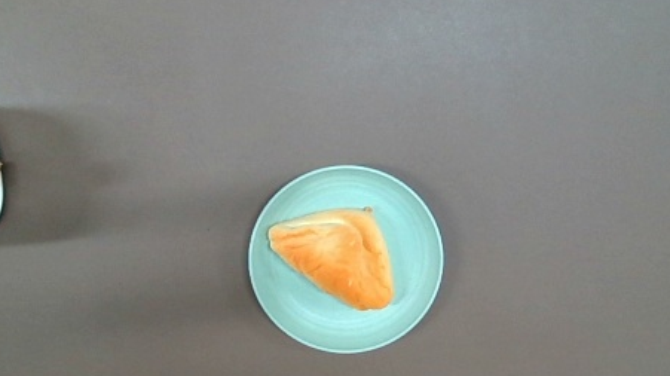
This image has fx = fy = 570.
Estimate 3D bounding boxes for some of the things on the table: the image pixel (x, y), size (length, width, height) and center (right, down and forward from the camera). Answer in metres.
1. light green plate: [303, 312], [0.196, 0.196, 0.017], [0.012, 0.076, 0.600] m

